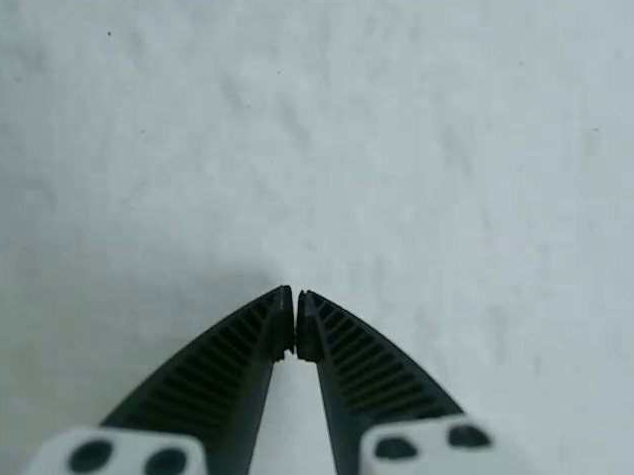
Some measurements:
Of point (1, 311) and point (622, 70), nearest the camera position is point (1, 311).
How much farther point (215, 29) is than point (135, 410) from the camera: 6 cm.
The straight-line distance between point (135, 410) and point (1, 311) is 7 cm.
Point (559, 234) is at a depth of 15 cm.
